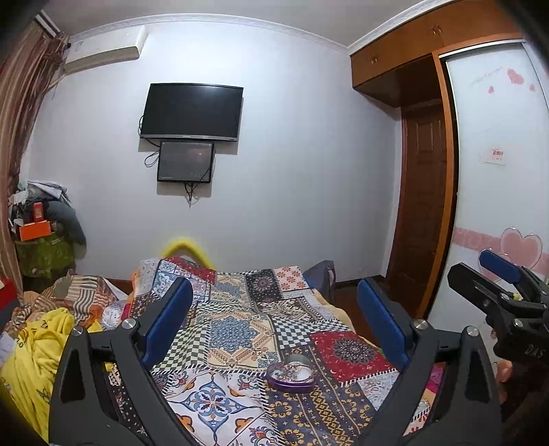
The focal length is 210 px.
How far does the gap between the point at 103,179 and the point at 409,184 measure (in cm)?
278.2

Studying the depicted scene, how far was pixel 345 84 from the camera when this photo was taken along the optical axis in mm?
1665

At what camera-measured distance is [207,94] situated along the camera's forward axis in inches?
50.31

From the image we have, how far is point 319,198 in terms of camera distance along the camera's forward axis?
5.819ft

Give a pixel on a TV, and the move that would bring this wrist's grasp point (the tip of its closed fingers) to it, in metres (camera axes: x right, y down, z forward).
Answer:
[192, 112], offset (-0.585, -0.811, 1.141)

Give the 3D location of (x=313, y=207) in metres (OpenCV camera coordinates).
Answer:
(0.321, -0.116, 1.767)

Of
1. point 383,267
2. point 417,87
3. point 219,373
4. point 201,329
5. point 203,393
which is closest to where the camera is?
point 203,393

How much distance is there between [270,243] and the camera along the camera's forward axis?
1704mm

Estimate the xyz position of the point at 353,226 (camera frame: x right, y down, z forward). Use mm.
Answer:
(755, 54, 1947)

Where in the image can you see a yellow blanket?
(41, 343)

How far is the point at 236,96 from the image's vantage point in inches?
52.96

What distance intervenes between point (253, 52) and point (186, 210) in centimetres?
143.4

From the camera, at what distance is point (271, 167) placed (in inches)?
62.81

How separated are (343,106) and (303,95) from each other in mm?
430

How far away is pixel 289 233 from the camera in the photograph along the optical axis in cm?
173.9

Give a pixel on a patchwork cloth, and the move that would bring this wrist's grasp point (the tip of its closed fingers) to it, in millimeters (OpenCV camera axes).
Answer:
(240, 329), offset (-89, 247, 360)

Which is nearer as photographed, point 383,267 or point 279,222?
point 279,222

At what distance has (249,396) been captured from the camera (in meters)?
0.289

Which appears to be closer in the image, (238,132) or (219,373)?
(219,373)

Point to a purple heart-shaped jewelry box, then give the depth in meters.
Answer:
(291,373), 0.354 meters

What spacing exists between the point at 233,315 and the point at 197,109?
1.360 m
